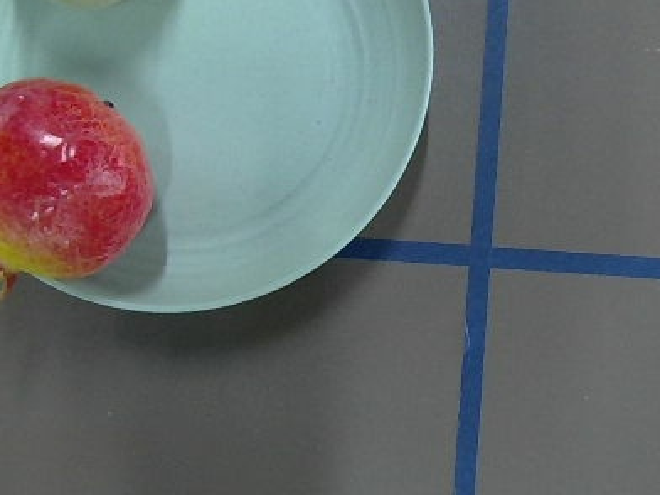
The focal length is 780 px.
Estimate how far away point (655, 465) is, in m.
0.369
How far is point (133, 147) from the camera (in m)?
0.318
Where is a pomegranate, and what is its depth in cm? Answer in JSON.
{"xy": [46, 167], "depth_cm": 29.3}
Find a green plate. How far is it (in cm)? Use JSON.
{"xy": [266, 59], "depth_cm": 36.9}
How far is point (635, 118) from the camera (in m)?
0.375
